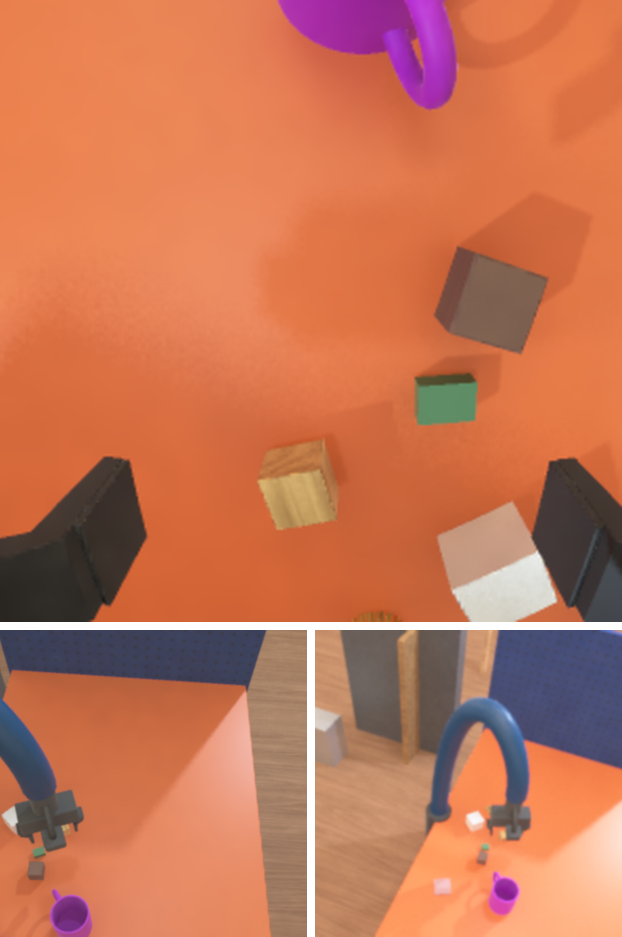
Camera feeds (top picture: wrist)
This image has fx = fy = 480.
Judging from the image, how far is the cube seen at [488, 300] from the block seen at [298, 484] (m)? Close to 0.107 m.
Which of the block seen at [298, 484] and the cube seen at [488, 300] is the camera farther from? My answer is the block.
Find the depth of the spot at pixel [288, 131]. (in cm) The spot at pixel [288, 131] sits about 18.8 cm away.
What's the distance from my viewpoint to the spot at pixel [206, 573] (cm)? It's about 23.9 cm away.
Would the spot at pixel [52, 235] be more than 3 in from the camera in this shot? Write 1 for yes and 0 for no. 1
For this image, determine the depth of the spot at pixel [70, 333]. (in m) Estimated at 0.214 m.
